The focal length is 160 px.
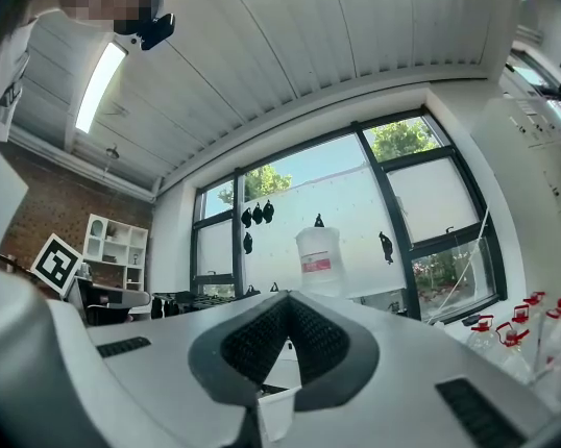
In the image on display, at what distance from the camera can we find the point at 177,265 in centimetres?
212.4

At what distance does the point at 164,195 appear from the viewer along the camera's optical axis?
2853 millimetres

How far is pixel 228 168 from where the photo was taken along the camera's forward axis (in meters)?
2.305

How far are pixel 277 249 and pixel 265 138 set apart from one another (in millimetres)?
1377

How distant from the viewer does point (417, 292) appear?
0.981 m

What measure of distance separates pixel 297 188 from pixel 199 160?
5.318ft

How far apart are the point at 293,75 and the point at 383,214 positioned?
174.4 centimetres

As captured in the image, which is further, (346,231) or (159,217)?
(159,217)

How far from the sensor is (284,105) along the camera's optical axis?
1.660 m

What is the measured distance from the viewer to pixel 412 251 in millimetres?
1075

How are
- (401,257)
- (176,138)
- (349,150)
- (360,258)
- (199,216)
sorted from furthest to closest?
(199,216)
(176,138)
(349,150)
(360,258)
(401,257)

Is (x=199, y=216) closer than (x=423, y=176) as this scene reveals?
No

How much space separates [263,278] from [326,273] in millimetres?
1058

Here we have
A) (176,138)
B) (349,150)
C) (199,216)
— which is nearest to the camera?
(349,150)

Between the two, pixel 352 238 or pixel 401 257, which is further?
pixel 352 238

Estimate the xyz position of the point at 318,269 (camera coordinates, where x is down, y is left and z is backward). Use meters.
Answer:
(0.260, -0.215, -0.867)

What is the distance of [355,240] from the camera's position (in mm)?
1388

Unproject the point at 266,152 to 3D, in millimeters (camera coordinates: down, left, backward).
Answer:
(-991, 201, -2061)

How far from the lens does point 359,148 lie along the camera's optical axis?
1.580m

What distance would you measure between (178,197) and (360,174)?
2.799m

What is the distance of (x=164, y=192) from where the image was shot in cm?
289.9

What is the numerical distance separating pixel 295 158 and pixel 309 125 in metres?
0.460

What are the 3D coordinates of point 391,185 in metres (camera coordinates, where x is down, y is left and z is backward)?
(-0.361, -1.076, -1.303)
